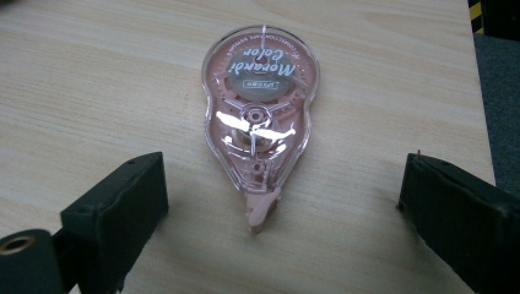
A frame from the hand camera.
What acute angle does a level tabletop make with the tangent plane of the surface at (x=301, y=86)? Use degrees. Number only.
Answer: 20
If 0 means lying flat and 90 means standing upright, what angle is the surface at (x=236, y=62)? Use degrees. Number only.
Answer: 8
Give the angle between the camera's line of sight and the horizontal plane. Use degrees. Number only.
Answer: 63
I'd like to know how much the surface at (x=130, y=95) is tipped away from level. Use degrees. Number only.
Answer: 0
